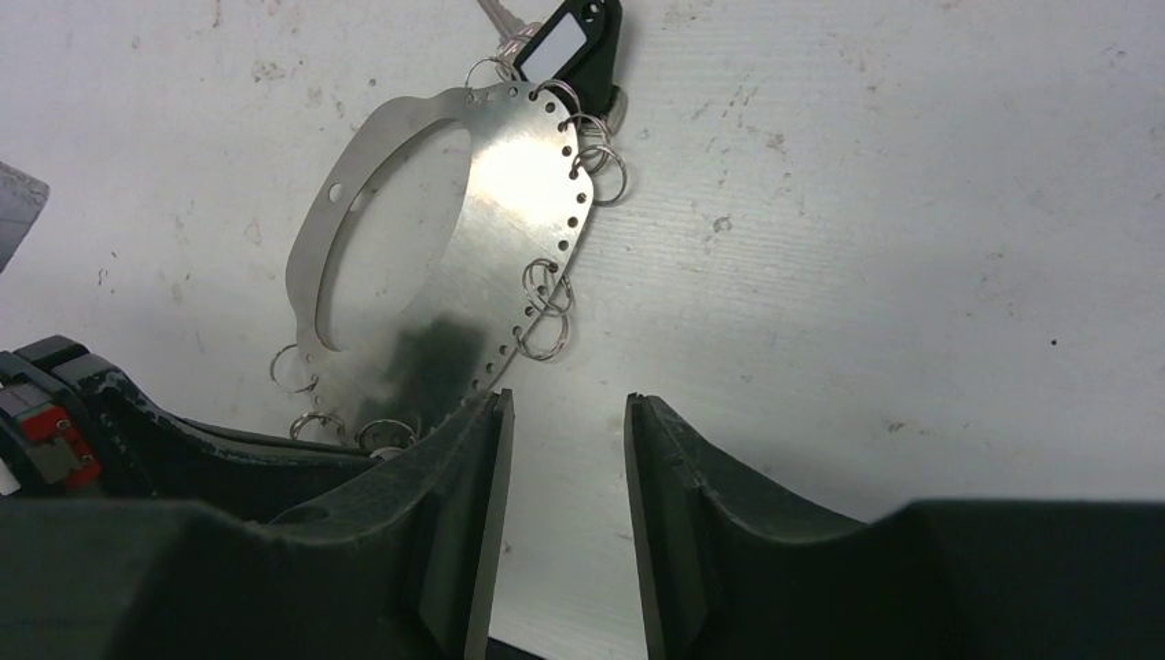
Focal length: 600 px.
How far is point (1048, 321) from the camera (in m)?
0.180
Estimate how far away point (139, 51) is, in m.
0.325
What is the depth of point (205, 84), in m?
0.306
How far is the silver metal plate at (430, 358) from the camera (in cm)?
26.2
